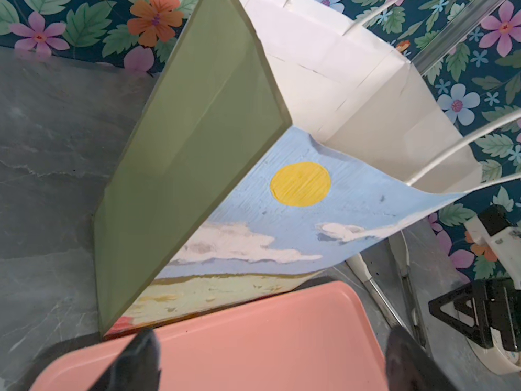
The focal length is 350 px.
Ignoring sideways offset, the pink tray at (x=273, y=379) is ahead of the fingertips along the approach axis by 15.9 cm.
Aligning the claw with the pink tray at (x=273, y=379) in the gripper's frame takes 0.1 cm to the right and 27.3 cm down.
